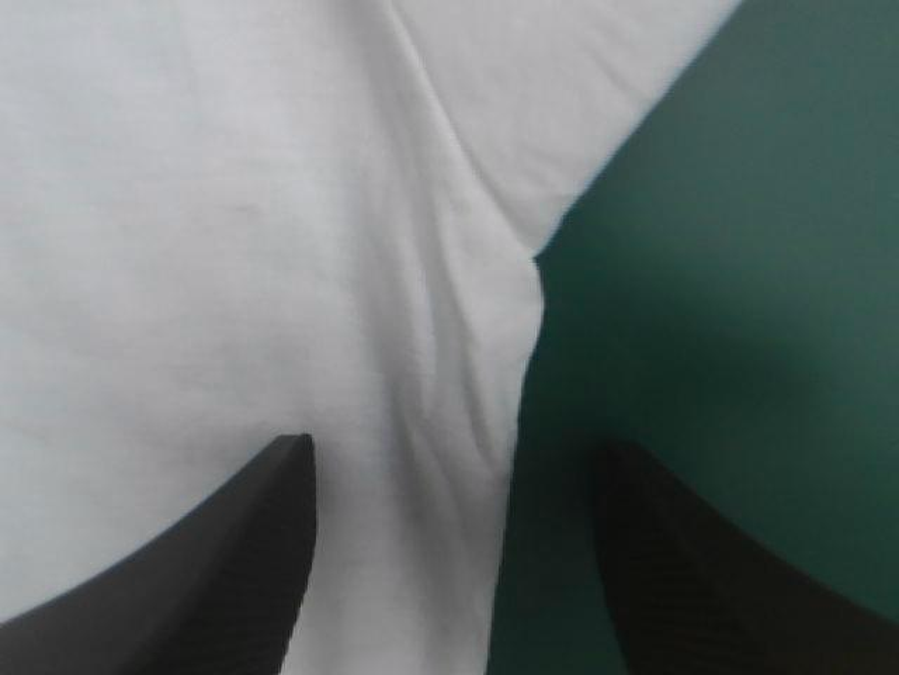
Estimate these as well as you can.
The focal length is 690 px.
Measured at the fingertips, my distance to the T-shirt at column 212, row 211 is 6.4 centimeters.
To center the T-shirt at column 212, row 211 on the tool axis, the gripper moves 4.2 centimeters to the left and 4.6 centimeters up.
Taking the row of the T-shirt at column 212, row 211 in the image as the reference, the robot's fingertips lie below it.
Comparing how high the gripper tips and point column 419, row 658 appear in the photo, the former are higher.
